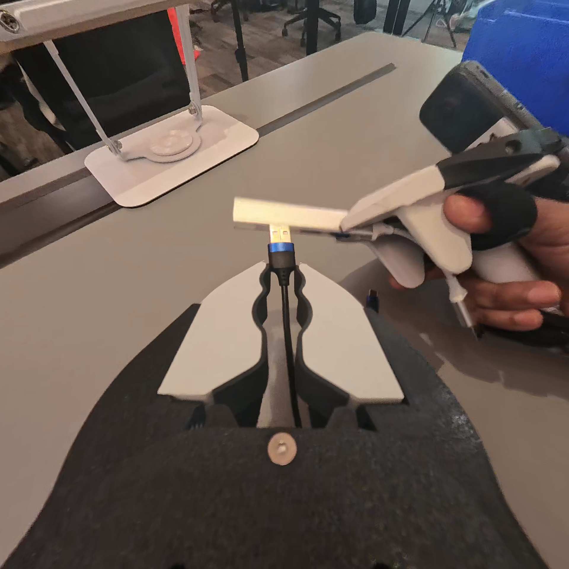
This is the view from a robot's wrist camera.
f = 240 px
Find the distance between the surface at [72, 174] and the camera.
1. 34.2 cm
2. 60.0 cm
1
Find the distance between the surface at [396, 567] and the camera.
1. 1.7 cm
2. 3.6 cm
2
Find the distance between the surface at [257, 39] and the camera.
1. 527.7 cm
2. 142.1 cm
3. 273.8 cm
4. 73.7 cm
3
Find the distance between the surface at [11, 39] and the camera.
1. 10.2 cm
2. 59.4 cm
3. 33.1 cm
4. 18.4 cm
4
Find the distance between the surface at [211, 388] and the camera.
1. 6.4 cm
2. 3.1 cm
1
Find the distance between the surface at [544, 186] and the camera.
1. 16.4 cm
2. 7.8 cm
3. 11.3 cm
1
